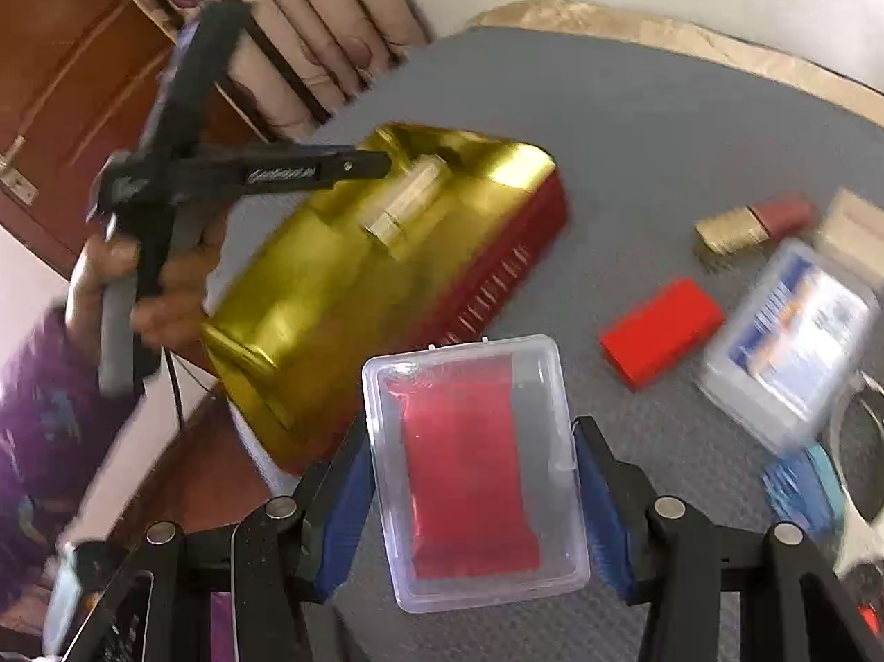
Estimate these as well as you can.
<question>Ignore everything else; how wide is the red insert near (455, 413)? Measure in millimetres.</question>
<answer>Approximately 28 mm</answer>
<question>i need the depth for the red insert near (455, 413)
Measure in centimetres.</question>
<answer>Approximately 10.6 cm</answer>
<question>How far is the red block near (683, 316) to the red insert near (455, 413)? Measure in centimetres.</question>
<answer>Approximately 13.8 cm</answer>
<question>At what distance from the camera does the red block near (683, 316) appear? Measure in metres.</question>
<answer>Approximately 0.190 m</answer>
